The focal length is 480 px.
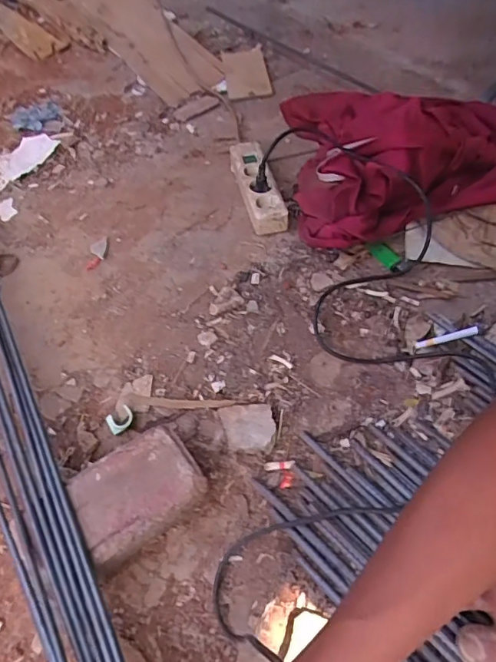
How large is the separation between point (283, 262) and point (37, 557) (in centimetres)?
50.7

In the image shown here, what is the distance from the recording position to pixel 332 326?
0.68 metres

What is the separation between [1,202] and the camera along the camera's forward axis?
0.84 meters

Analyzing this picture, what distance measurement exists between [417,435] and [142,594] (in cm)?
36.1

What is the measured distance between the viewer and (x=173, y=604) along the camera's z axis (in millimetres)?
507

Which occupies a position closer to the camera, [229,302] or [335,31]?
[229,302]

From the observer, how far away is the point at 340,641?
0.26 metres

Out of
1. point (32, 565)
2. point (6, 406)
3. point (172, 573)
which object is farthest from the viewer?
point (6, 406)

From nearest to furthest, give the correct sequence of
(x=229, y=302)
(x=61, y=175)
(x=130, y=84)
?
1. (x=229, y=302)
2. (x=61, y=175)
3. (x=130, y=84)

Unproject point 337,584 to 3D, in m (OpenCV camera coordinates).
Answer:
(0.093, 0.265, 0.498)

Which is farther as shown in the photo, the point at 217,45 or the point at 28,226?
the point at 217,45

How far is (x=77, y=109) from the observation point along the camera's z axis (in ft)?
3.25

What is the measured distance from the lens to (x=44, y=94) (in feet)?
3.37

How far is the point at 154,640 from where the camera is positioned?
487 millimetres

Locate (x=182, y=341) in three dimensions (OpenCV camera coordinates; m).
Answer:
(-0.093, 0.015, 0.678)

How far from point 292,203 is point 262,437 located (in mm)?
402

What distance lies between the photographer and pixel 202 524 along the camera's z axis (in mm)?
548

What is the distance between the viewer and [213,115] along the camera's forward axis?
37.04 inches

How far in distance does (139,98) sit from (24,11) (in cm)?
48.8

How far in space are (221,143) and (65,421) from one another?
58.1 cm

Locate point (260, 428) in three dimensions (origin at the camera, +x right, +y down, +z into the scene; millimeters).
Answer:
(16, 120, 588)

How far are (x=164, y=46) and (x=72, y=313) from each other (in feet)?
2.34

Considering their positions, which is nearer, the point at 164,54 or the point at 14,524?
the point at 14,524
